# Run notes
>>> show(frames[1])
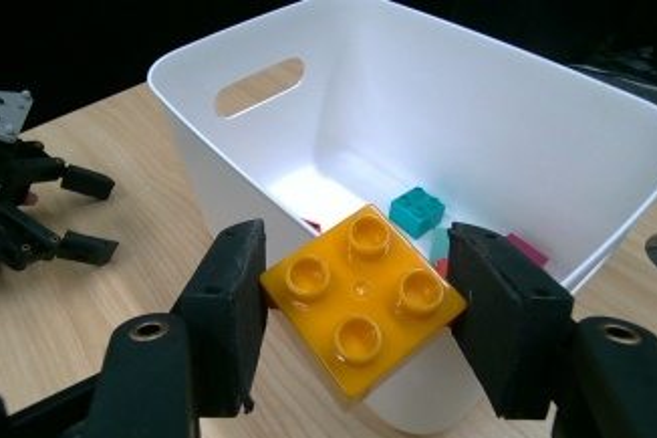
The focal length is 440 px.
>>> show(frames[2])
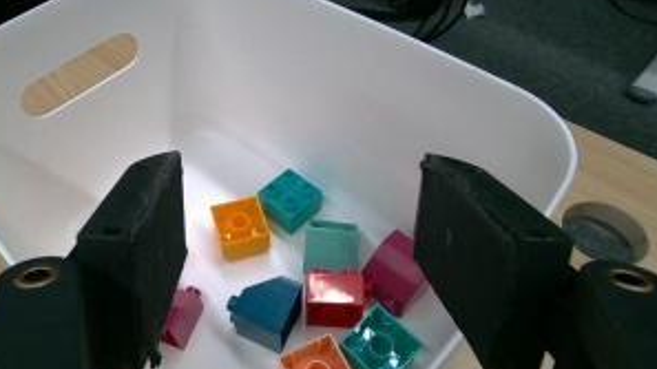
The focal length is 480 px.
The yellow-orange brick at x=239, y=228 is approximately 3.3 cm in width.
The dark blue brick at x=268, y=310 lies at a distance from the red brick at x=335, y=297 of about 3.6 cm.
